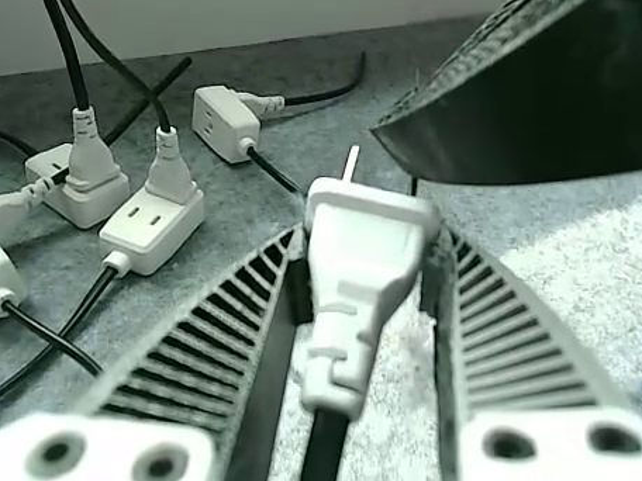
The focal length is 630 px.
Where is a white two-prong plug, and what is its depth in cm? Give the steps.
Location: (356, 280)
Edges: (317, 408), (380, 190)
Apparent size = sqrt((380 - 317)^2 + (408 - 190)^2) = 227 px
Physical size: about 4.2 cm
Depth = focal length * physical size / apparent size = 630 * 4.2 / 227 = 11.7 cm
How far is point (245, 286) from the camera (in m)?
0.107
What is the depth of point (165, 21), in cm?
45.5
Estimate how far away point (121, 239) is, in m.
0.300
